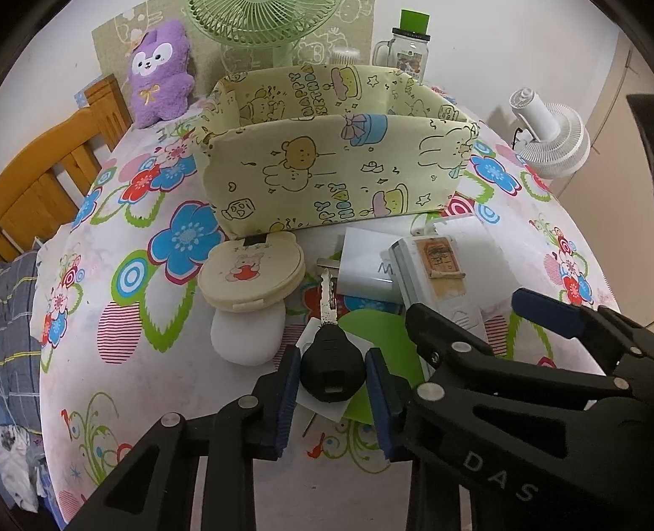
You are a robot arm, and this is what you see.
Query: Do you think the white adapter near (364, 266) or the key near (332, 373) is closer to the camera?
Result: key
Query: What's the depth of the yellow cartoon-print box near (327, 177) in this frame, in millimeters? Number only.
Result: 165
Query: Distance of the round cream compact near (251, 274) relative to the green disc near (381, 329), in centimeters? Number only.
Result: 9.1
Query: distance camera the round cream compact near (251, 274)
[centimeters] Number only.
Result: 15.9
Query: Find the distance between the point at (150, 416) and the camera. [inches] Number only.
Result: 5.0
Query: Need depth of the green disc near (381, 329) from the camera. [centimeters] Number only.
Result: 16.2
